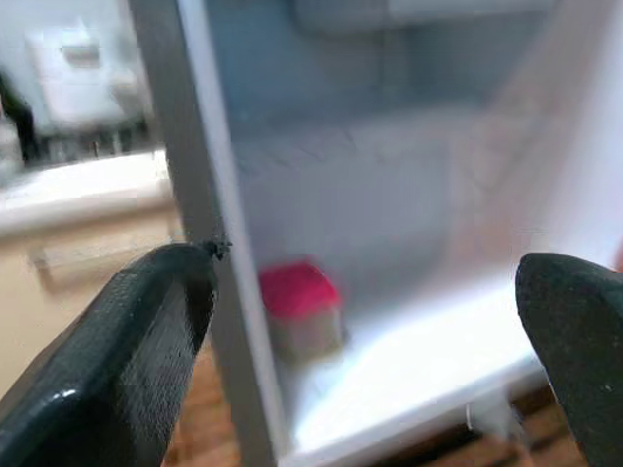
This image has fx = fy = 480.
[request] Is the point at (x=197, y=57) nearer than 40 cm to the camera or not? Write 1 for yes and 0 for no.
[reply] 1
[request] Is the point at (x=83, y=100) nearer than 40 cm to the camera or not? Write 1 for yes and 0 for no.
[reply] 0
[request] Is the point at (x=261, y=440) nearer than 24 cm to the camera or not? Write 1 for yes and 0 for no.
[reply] 0
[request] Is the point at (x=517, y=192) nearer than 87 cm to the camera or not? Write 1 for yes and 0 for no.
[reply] 1
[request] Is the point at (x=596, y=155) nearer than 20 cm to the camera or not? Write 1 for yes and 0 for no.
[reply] 0
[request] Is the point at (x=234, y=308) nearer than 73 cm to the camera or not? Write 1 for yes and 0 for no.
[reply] 1
